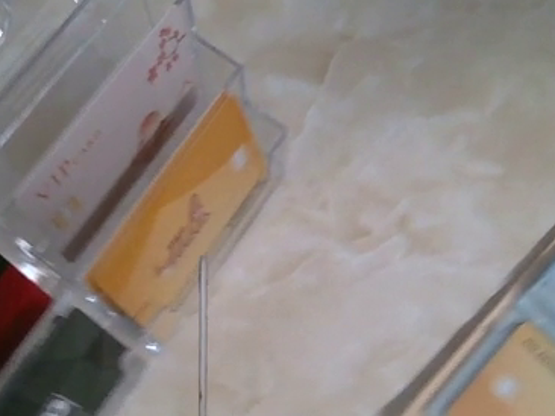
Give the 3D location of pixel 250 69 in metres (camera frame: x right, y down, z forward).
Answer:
(-0.013, -0.064, 0.285)

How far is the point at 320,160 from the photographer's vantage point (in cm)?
27.4

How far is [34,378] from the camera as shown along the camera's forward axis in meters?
0.180

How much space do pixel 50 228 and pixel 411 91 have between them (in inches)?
7.13

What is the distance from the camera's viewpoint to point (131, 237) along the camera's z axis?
19.9 cm

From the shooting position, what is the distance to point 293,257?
25.7cm

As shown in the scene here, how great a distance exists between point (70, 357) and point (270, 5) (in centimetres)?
19.4

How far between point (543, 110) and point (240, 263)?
0.162 m

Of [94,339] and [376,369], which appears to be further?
[376,369]

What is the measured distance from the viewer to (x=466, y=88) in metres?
0.299

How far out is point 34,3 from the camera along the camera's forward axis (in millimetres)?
280

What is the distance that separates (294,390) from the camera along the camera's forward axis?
0.777 feet

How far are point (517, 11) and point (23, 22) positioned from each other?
24.0 cm

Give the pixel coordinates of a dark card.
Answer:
[202,346]

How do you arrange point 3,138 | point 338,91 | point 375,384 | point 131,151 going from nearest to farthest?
point 3,138 < point 131,151 < point 375,384 < point 338,91

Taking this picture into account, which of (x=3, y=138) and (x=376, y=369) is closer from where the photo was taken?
(x=3, y=138)

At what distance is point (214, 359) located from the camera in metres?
0.236

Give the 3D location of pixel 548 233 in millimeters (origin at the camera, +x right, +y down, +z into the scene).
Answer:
(118, 12, 279)
